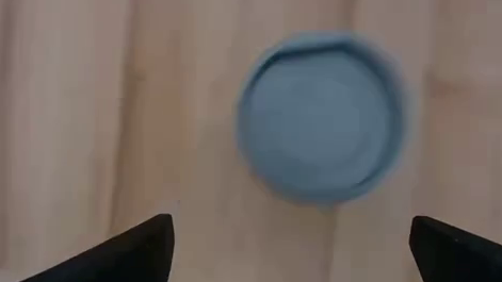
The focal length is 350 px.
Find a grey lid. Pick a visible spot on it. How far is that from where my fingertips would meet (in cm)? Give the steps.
Where the fingertips would meet: at (299, 233), depth ≈ 11.0 cm
Grey lid: at (321, 118), depth ≈ 13.6 cm
Forward = object depth − fingertip depth = 13.6 − 11.0 = 2.6 cm
Right of the fingertips ≈ 1.1 cm
Down from the fingertips ≈ -4.1 cm
Total distance = √(forward² + right² + down²) = √(2.6² + 1.1² + (-4.1)²) = 5.0 cm
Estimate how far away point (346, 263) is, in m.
0.217
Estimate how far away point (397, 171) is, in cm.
21.6
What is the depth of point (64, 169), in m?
0.213
